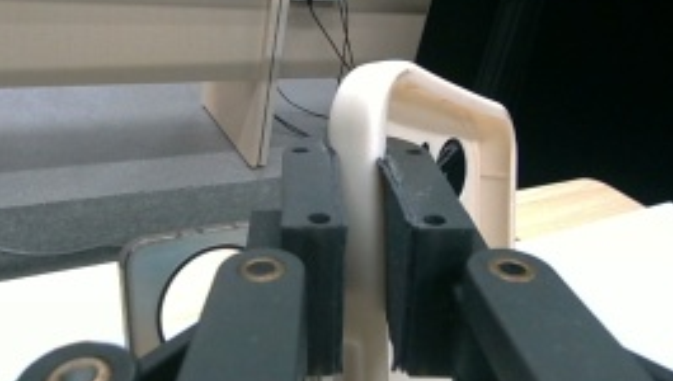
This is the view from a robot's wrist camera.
How far back from the lens is the spot at 77,250? (in feet) Somewhere near 4.7 feet.
How far back from the lens is the spot at 179,176? (in feet) Somewhere near 5.9 feet.
How far back from the lens is the spot at 67,92? (in feet) Somewhere near 7.3 feet.
How far back from the lens is the spot at 113,102? (in feet) Somewhere near 7.3 feet.
How far back from the lens is the spot at 135,156? (in feet) Somewhere near 6.2 feet.
How far back from the lens is the spot at 41,95? (in feet) Somewhere near 7.1 feet.
